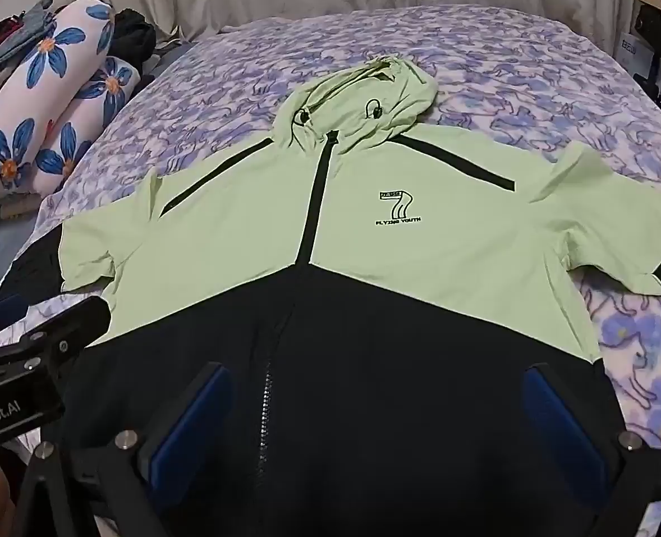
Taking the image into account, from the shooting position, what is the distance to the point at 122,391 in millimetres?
285

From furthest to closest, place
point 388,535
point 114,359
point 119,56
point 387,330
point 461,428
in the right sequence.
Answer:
point 119,56
point 114,359
point 387,330
point 461,428
point 388,535

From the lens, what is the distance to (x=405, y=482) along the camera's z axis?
19.5 centimetres

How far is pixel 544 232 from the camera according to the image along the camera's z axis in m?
0.30

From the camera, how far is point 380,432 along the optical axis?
222mm

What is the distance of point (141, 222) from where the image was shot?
45.4 centimetres

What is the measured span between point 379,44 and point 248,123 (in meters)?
0.41

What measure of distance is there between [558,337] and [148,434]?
11.37 inches

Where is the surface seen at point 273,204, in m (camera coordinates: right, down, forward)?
(-0.074, -0.081, 0.431)

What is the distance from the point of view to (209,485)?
21.6cm

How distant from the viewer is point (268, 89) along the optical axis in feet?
2.22

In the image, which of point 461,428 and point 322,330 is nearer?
point 461,428

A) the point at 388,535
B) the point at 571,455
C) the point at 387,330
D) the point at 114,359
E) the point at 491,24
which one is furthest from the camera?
the point at 491,24

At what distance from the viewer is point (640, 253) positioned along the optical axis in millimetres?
272

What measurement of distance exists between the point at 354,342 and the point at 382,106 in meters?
0.38

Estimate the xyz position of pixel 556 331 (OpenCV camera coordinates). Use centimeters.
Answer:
(18.9, 5.5, 24.2)

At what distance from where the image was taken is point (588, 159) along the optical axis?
33.0 cm

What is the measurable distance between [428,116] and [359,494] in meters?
0.52

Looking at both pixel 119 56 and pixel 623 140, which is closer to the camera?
pixel 623 140

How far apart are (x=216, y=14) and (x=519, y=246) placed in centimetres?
159.8

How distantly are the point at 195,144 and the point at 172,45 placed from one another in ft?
3.48

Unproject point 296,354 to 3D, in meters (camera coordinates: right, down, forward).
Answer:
(-0.029, 0.071, 0.277)

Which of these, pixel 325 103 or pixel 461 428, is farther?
pixel 325 103
